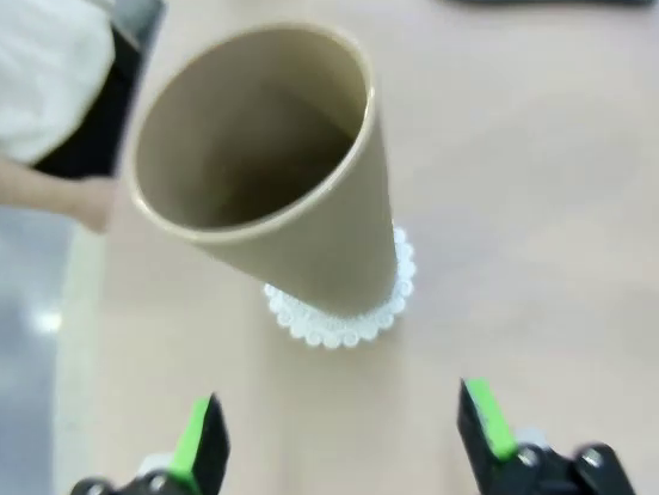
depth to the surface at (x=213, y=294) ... 0.293 meters
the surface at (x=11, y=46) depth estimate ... 0.394 meters
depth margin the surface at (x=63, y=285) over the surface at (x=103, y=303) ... 1.176 meters
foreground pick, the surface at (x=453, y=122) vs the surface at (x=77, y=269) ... the surface at (x=453, y=122)
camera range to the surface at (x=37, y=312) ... 1.474 meters
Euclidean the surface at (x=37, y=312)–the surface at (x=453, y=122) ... 1.770 meters
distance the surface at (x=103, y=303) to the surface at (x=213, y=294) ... 0.105 meters
